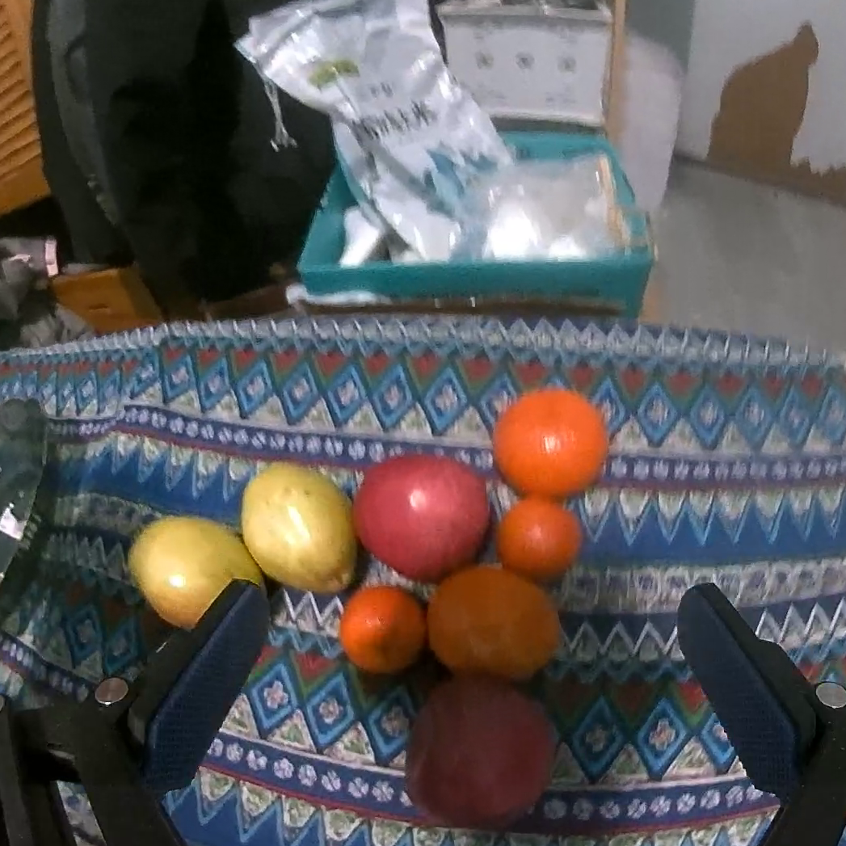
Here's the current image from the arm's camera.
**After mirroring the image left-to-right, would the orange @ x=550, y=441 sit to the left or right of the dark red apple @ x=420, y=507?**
left

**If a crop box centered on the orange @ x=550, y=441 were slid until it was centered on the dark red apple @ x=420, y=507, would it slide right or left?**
left

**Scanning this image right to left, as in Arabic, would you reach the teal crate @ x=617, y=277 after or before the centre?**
before

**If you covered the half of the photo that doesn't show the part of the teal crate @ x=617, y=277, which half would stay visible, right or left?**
right

